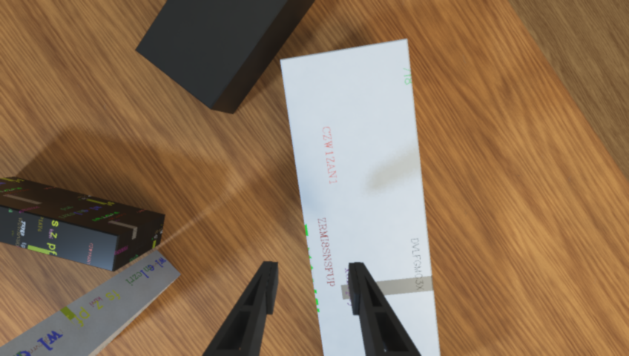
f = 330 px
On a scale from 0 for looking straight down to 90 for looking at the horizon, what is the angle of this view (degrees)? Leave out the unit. 8
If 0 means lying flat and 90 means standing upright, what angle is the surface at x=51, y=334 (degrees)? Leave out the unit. 90
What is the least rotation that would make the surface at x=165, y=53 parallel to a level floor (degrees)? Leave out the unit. 0
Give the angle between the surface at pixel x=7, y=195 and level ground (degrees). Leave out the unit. 90
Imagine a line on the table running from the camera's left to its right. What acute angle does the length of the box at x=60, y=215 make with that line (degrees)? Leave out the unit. 13
